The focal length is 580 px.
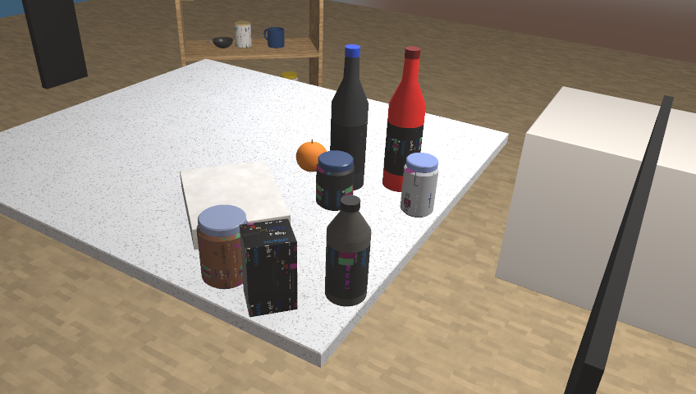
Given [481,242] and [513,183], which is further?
[513,183]

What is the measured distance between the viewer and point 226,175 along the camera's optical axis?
3.892ft

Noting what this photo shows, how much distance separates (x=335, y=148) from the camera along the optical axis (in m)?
1.200

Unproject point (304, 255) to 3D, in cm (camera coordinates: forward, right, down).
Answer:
(103.6, -7.7, 10.5)

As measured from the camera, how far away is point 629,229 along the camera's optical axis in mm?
826

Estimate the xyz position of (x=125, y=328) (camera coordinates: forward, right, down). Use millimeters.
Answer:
(1835, -704, 418)

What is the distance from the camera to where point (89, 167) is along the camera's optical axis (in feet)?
4.210

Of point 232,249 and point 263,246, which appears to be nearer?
point 263,246

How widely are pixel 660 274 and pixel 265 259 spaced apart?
147.6 cm

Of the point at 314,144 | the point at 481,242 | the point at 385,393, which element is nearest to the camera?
the point at 314,144

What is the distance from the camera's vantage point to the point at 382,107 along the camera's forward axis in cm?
166.0

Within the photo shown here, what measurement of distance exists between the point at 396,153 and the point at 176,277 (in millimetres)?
507

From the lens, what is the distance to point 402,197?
45.56 inches

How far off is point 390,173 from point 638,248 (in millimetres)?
1030

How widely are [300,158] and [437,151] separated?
0.358 meters

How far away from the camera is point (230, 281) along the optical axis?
3.070 ft

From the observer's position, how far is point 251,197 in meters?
1.115

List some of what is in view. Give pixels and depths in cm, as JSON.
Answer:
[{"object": "jar", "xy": [334, 179], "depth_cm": 112.5}, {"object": "bottle", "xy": [404, 122], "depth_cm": 116.3}, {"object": "box", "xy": [269, 267], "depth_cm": 85.5}]
